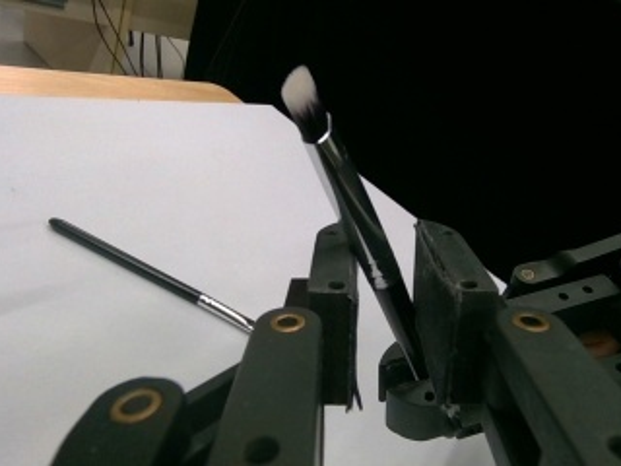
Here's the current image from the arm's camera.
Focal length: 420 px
Measured from the camera, the loose brush at pixel [150, 272] is 263 mm away.
Between the point at [544, 284] and the point at [371, 315], the greater distance from the camera belongs to the point at [371, 315].
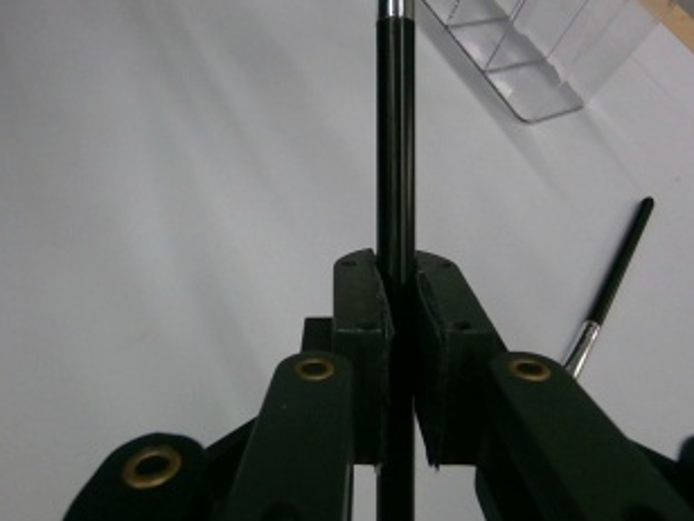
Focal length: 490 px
Measured from the camera, the black makeup brush at pixel [393, 136] is 81 mm away.
Between the point at [562, 265] and the point at [64, 208], the greater distance from the camera belongs to the point at [562, 265].
